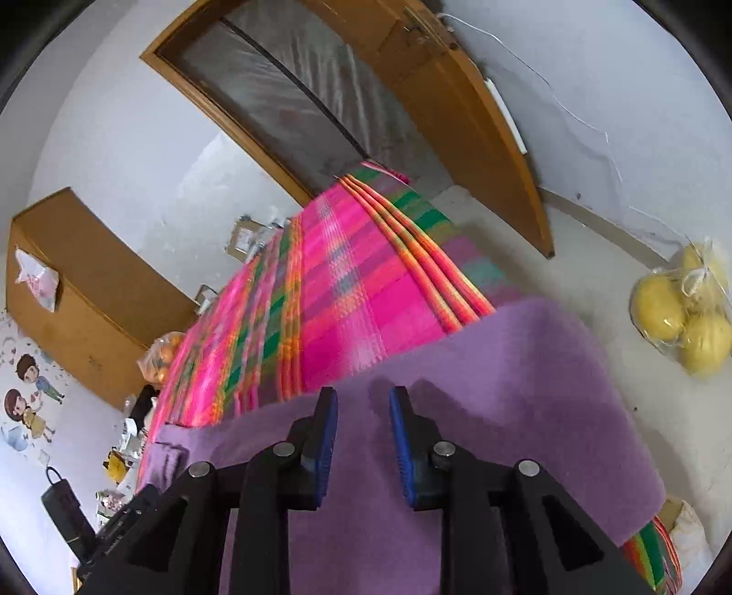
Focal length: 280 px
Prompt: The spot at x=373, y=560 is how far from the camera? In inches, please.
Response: About 3.6 inches from the camera.

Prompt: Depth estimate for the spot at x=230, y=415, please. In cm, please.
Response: About 26.3 centimeters.

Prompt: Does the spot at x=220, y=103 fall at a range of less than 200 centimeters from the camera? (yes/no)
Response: Yes.

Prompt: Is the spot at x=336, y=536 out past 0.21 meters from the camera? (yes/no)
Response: No.

